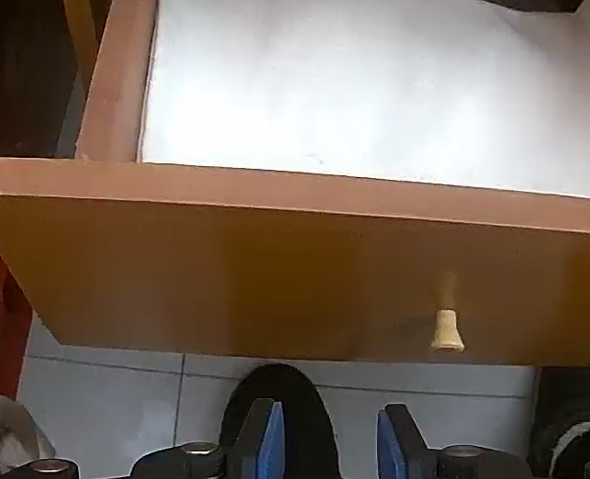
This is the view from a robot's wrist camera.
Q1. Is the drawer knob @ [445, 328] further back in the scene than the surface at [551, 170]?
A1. no

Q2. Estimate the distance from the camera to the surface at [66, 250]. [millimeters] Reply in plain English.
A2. The range from the camera to the surface at [66, 250] is 242 millimetres.

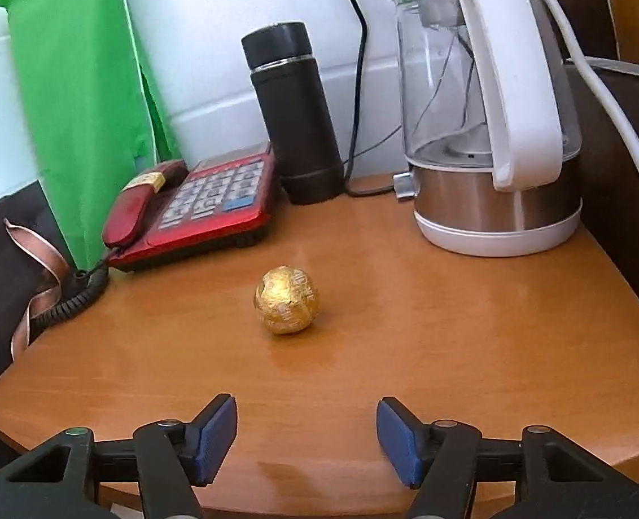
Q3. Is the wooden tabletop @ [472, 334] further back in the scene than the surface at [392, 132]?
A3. no

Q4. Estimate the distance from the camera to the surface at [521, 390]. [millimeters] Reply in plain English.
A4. The range from the camera to the surface at [521, 390] is 162 millimetres.

